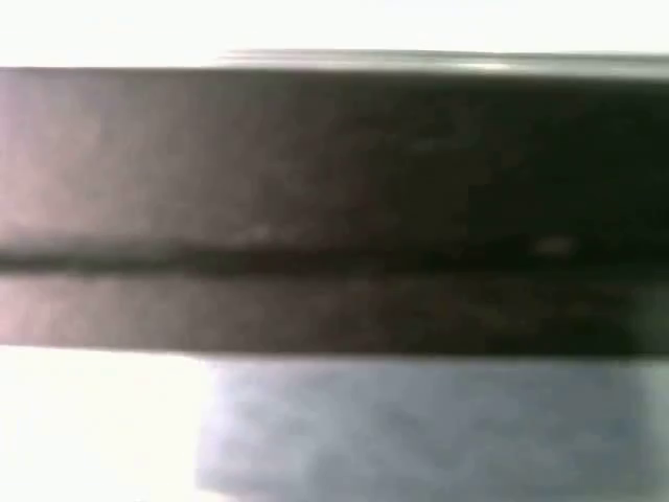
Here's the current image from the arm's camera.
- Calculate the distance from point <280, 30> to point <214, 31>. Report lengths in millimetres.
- 30 millimeters
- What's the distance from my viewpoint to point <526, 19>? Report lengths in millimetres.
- 178 millimeters
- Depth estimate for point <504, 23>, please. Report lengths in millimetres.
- 179 millimeters
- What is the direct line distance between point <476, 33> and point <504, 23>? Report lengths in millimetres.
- 13 millimeters
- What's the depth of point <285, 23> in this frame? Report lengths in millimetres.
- 186 millimeters
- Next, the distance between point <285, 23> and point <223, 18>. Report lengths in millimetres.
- 29 millimeters
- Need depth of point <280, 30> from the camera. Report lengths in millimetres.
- 186 millimeters
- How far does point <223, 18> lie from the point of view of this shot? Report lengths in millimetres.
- 187 millimeters
